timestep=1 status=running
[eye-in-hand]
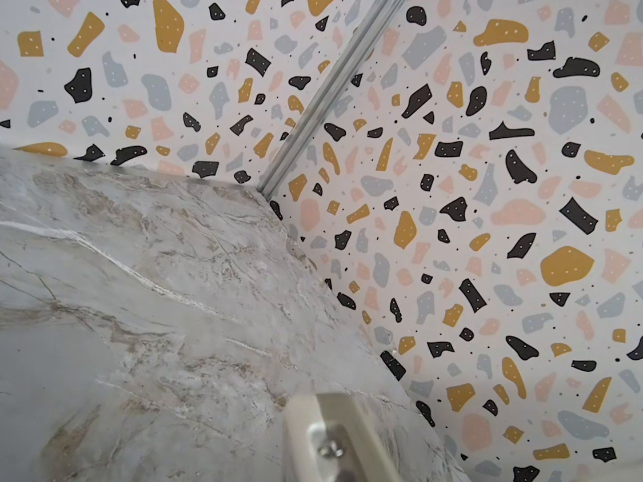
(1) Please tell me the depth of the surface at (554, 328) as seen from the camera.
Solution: 0.610 m
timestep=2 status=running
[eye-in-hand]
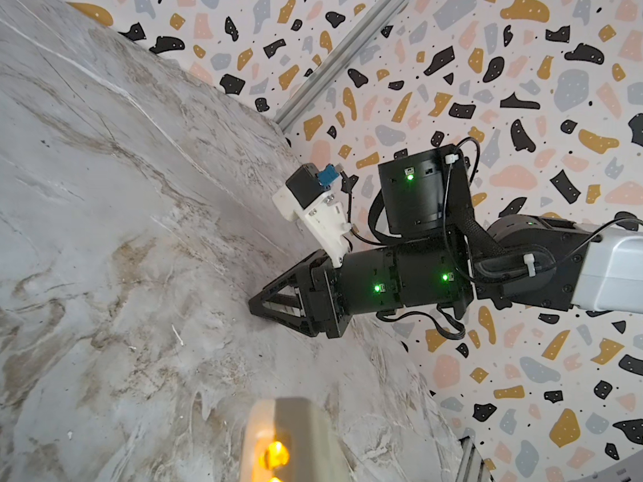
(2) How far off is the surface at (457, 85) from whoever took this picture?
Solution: 0.766 m
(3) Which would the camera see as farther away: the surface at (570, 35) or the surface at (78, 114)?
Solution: The surface at (570, 35)
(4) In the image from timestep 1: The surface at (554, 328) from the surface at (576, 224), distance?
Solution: 0.151 m
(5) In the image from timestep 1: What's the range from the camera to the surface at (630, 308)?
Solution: 0.569 m
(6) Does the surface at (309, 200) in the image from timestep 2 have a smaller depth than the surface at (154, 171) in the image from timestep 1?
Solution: Yes
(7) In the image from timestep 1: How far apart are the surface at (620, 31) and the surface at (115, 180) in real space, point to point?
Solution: 0.713 m
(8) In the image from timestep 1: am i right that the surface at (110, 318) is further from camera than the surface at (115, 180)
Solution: No
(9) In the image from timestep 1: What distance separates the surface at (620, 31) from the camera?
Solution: 0.587 m
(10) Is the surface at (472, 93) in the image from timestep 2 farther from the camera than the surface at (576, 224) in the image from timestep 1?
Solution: Yes
